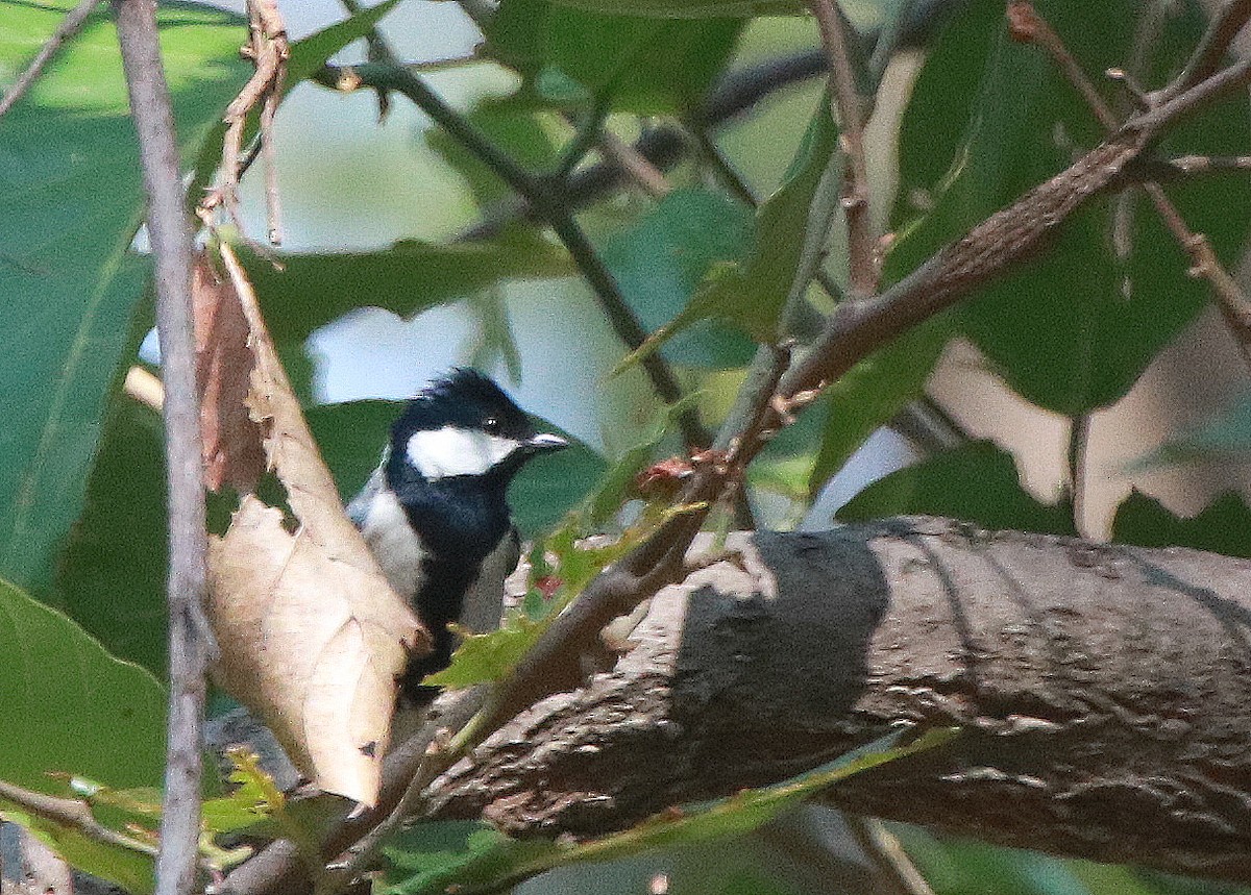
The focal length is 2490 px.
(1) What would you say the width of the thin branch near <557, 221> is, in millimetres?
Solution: 6
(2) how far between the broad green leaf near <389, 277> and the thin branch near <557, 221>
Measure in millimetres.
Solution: 39
